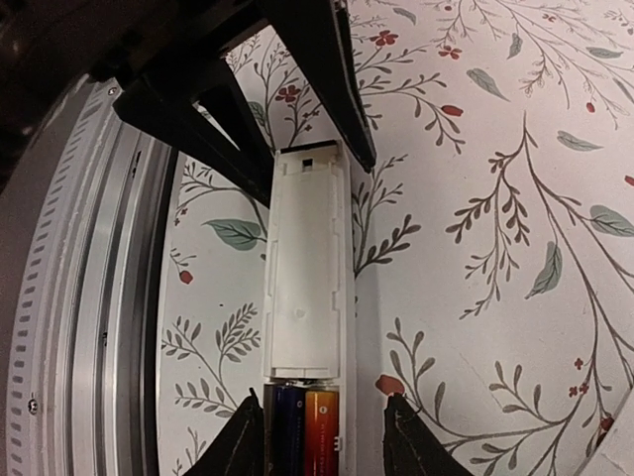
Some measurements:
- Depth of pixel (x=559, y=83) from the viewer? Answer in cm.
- approximately 14.7 centimetres
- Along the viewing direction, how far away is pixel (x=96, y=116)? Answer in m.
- approximately 0.258 metres
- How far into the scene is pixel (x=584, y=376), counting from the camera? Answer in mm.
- approximately 89 millimetres
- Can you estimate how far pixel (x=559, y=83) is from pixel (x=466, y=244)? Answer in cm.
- approximately 12.3 centimetres
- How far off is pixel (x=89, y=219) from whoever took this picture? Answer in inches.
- approximately 7.6 inches
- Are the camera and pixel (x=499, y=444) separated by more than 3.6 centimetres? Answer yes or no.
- yes
